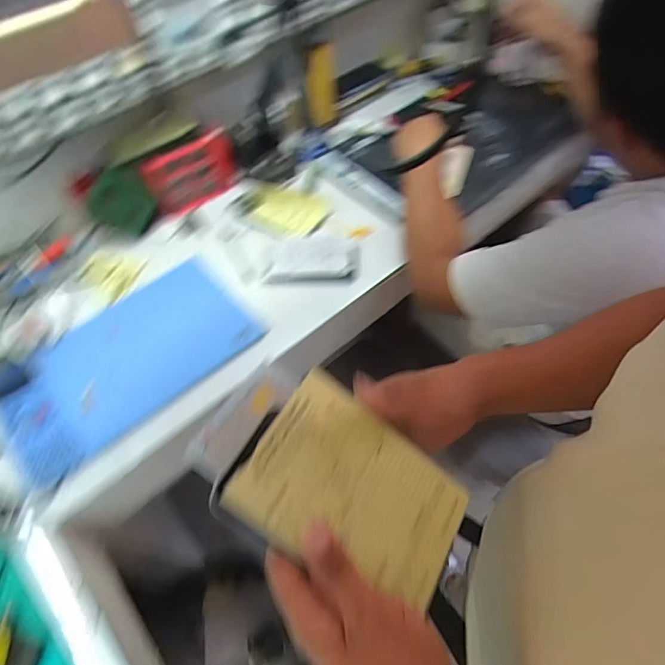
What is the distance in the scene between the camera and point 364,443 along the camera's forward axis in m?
0.315

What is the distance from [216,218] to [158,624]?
76.1 centimetres

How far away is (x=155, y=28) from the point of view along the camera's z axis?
20.26 inches

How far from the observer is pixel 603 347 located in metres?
0.373

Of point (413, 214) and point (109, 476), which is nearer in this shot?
point (109, 476)

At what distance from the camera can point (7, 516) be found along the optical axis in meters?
0.553

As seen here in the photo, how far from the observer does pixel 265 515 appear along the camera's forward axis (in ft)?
0.893

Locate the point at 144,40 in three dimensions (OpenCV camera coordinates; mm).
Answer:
(-227, -354, 536)

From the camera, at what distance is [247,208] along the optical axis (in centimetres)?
83.0

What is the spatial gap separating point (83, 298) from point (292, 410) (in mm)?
568

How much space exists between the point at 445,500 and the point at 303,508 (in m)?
0.109

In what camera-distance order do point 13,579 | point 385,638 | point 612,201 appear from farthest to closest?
point 612,201, point 13,579, point 385,638

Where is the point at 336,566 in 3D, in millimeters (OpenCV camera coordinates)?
(3, 137, 260)

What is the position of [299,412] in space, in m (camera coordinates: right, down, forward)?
(-0.023, 0.055, 0.302)

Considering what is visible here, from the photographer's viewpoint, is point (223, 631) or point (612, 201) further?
point (223, 631)

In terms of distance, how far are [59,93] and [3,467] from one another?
0.486m

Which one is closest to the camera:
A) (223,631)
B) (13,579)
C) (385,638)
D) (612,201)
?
(385,638)

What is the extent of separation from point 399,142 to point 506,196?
0.832 ft

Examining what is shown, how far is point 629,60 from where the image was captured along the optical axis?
1.447 feet

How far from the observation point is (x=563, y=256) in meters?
0.565

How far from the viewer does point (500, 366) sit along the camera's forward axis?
1.218 ft

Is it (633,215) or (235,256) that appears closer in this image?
(633,215)

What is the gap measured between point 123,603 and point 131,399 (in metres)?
0.273
